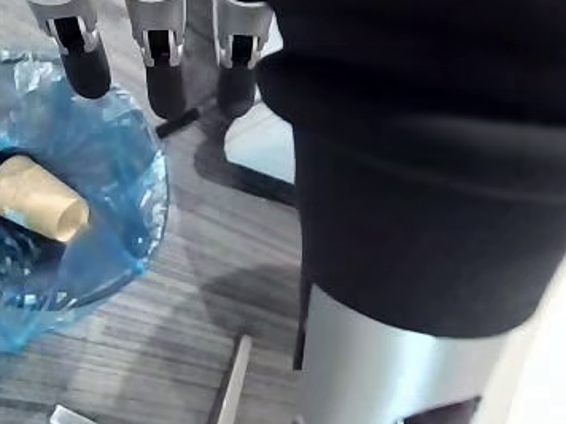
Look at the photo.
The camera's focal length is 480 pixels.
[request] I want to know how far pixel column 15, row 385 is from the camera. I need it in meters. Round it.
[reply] 0.58m
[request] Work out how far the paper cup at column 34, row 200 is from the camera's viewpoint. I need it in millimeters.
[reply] 475mm
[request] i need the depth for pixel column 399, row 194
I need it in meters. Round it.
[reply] 0.06m
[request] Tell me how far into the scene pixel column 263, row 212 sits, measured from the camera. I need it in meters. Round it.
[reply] 0.84m
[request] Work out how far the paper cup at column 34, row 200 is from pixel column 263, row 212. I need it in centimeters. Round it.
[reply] 43cm
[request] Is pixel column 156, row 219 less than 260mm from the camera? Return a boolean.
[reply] False
